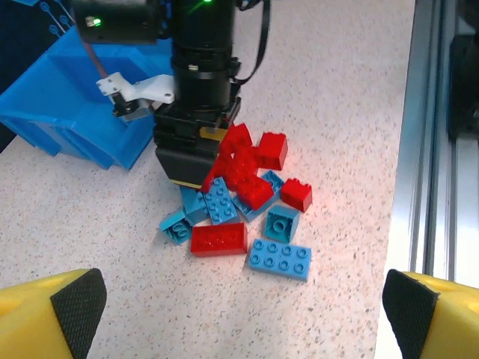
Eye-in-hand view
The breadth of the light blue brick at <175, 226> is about 30mm.
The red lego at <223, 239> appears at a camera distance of 335mm.
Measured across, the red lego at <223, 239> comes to 34mm.
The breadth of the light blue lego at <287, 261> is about 33mm.
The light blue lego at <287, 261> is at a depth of 302mm.
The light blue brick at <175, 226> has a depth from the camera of 358mm.
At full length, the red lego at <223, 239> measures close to 66mm.
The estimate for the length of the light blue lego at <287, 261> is 64mm.
